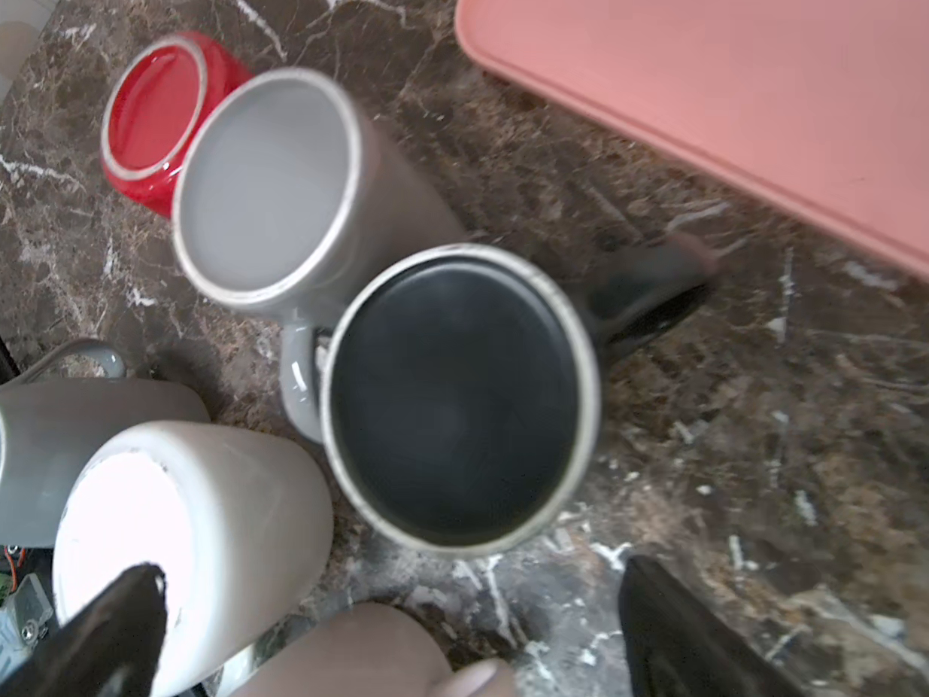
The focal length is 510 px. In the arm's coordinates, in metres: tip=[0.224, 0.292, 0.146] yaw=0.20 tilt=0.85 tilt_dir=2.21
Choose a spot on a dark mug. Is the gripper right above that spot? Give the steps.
Dark mug: at (469, 354)
Spot straight below the gripper: (453, 550)
Error right in the picture ≈ 0.007 m
Error up in the picture ≈ 0.046 m
Picture right, in the arm's axes = (cos(yaw), sin(yaw)) = (cos(0.20), sin(0.20)) = (0.980, 0.199)
Picture up, in the arm's axes = (-sin(yaw), cos(yaw)) = (-0.199, 0.980)
Move = error right × picture right + error up × picture up = 0.007 × (0.980, 0.199) + 0.046 × (-0.199, 0.980) = (-0.002, 0.046) m
New position = tip + move = (0.224, 0.292) + (-0.002, 0.046) = (0.222, 0.338) m
Distance to move = √((-0.002)² + 0.046²) = 0.046 m
Lined up (within 0.02 m)? 0.046 ≥ 0.02, so no
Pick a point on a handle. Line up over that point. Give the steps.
Handle: at (650, 288)
Spot straight below the gripper: (453, 550)
Error right in the picture ≈ 0.054 m
Error up in the picture ≈ 0.063 m
Picture right, in the arm's axes = (cos(yaw), sin(yaw)) = (cos(0.20), sin(0.20)) = (0.980, 0.199)
Picture up, in the arm's axes = (-sin(yaw), cos(yaw)) = (-0.199, 0.980)
Move = error right × picture right + error up × picture up = 0.054 × (0.980, 0.199) + 0.063 × (-0.199, 0.980) = (0.040, 0.072) m
New position = tip + move = (0.224, 0.292) + (0.040, 0.072) = (0.264, 0.364) m
Distance to move = √(0.040² + 0.072²) = 0.082 m
Lined up before the move (within 0.02 m)? 0.082 ≥ 0.02, so no
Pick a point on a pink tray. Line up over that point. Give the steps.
Pink tray: at (840, 25)
Spot straight below the gripper: (453, 550)
Error right in the picture ≈ 0.137 m
Error up in the picture ≈ 0.172 m
Picture right, in the arm's axes = (cos(yaw), sin(yaw)) = (cos(0.20), sin(0.20)) = (0.980, 0.199)
Picture up, in the arm's axes = (-sin(yaw), cos(yaw)) = (-0.199, 0.980)
Move = error right × picture right + error up × picture up = 0.137 × (0.980, 0.199) + 0.172 × (-0.199, 0.980) = (0.100, 0.196) m
New position = tip + move = (0.224, 0.292) + (0.100, 0.196) = (0.324, 0.488) m
Distance to move = √(0.100² + 0.196²) = 0.220 m
Lined up before the move (within 0.02 m)? 0.220 ≥ 0.02, so no
